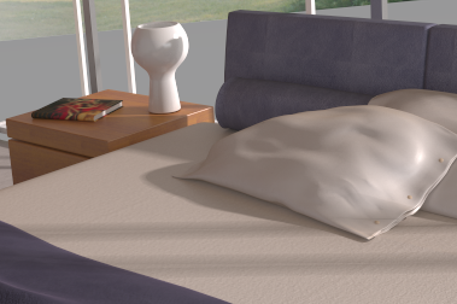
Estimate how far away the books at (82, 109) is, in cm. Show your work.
Endpoints: (36, 109), (118, 109)
True size ≈ 33.2 cm
Apparent size = 118 - 36 = 82 px
Focal length ≈ 1070 px
Depth = focal length · true size / apparent size = 1070 · 33.2 / 82 = 433.2 cm
